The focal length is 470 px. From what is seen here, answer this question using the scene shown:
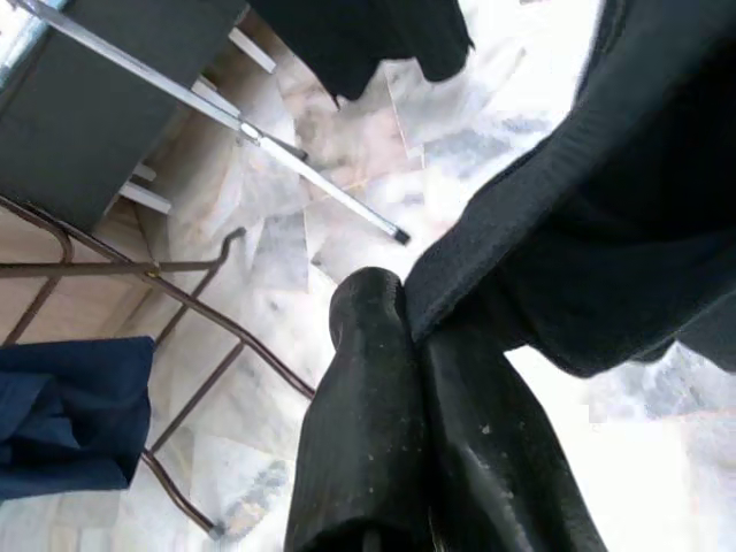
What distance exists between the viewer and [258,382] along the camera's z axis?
3.511ft

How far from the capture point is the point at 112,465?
0.50m

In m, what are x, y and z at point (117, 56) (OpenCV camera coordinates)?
(-0.352, -0.304, 0.650)

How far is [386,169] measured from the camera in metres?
1.04

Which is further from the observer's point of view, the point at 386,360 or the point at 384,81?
the point at 384,81

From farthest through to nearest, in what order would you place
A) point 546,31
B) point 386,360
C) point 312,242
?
point 312,242 > point 546,31 > point 386,360

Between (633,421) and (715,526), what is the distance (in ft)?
0.46

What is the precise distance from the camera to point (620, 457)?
0.65 meters

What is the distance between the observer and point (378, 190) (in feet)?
3.40

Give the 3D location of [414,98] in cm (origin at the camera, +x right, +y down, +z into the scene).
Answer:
(10.4, -40.1, 106.3)

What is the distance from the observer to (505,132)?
2.920ft

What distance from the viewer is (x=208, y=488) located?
1.06 m

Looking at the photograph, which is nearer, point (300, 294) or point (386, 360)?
point (386, 360)

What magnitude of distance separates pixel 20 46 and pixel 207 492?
1.08 m

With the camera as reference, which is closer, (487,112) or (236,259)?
(487,112)

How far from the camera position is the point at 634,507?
2.023 feet

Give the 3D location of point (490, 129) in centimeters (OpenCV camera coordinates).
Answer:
(23.8, -28.4, 91.4)

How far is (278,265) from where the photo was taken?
115.6 centimetres

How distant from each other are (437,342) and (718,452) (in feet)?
2.33

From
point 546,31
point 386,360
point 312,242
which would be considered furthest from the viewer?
point 312,242

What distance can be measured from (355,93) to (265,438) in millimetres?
776

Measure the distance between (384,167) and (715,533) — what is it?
834 millimetres

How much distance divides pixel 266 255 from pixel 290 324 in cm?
22.6
